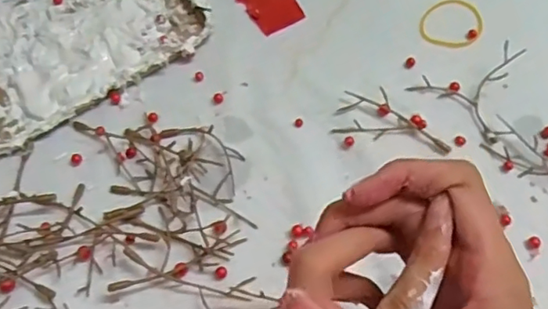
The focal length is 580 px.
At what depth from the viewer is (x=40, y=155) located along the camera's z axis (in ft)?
1.31

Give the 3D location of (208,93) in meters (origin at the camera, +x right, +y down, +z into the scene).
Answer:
(-0.048, -0.044, 0.421)

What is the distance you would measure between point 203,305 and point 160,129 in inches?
5.01

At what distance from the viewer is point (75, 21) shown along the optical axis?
0.44 m

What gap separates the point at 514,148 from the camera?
0.40 m

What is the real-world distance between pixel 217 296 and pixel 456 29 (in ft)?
0.89

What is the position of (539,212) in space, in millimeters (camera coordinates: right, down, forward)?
(177, 39, 379)

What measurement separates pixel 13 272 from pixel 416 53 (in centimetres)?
31.6

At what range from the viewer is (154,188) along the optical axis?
0.39m

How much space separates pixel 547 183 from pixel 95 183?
1.006ft

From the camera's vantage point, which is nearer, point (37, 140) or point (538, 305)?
point (538, 305)

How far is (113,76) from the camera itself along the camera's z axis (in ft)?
1.38

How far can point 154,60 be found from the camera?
419 millimetres

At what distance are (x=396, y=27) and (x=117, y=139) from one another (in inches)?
8.96

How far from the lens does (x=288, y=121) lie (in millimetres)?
410

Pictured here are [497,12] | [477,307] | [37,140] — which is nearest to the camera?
[477,307]

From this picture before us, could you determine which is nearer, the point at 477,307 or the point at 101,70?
the point at 477,307

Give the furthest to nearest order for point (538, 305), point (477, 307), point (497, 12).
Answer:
point (497, 12)
point (538, 305)
point (477, 307)

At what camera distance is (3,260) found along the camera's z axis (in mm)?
360

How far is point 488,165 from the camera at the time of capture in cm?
39.4

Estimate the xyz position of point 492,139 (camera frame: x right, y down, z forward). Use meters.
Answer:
(0.153, -0.010, 0.400)

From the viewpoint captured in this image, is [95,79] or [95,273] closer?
[95,273]

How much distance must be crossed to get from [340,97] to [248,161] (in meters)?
0.08
